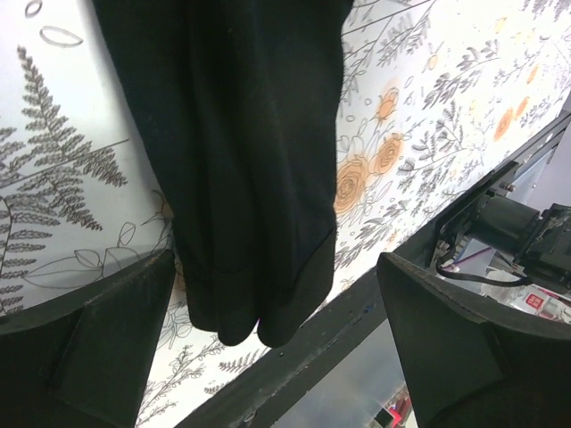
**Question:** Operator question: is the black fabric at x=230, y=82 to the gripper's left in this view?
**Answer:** Yep

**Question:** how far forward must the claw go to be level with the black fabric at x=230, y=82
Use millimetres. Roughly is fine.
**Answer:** 17 mm

